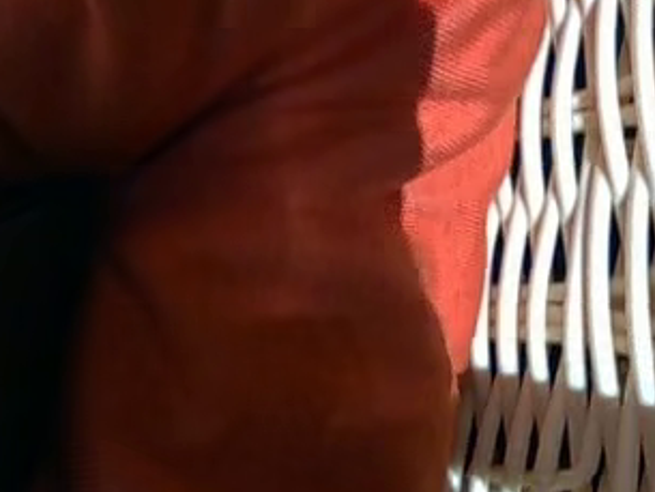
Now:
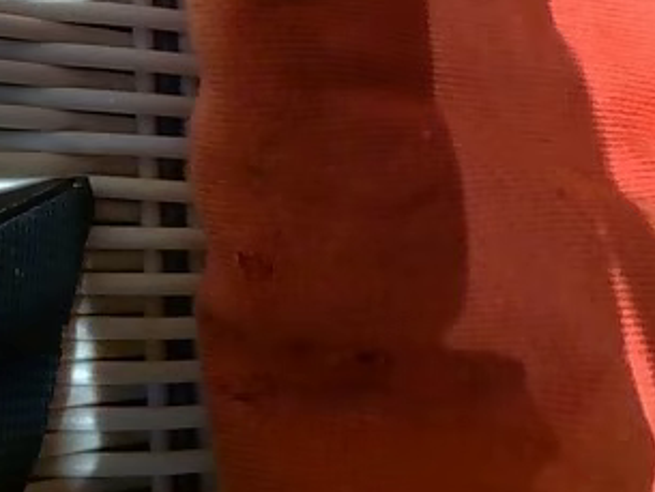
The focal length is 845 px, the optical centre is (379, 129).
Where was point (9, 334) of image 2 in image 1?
on the gripper
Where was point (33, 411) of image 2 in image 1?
on the gripper
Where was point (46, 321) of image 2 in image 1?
on the gripper
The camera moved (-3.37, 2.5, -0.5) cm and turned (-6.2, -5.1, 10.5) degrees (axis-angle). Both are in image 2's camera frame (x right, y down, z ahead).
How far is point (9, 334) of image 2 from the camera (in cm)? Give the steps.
In image 1: it moves with the camera, so can't triangulate
Depth by eye ≈ 8.2 cm
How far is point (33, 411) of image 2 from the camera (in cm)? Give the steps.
In image 1: it moves with the camera, so can't triangulate
Depth by eye ≈ 8.6 cm
